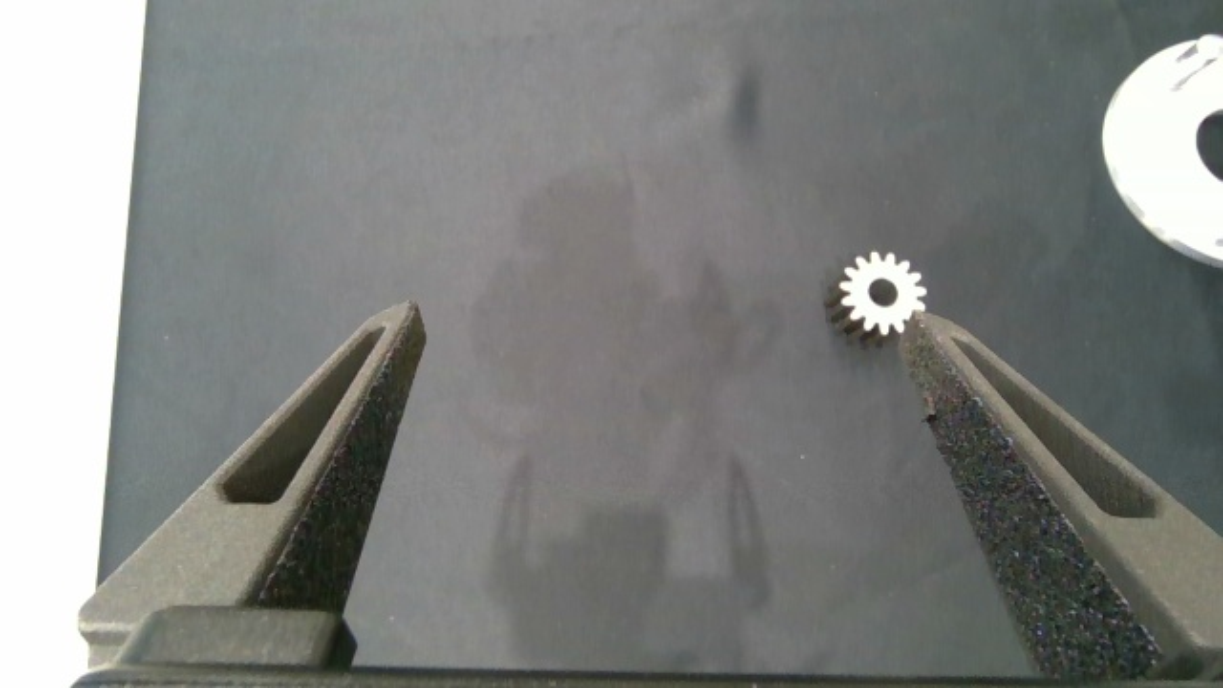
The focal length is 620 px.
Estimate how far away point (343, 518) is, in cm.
8.5
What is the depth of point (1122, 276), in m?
0.333
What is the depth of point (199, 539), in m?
0.070
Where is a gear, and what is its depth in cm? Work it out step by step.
Location: (876, 297)
Edge pixels: (845, 332), (909, 263)
Apparent size = sqrt((909 - 845)**2 + (332 - 263)**2) = 94 px
Real size ~ 4.6 cm
Distance from the camera = focal length * real size / apparent size = 620 * 4.6 / 94 = 30.3 cm
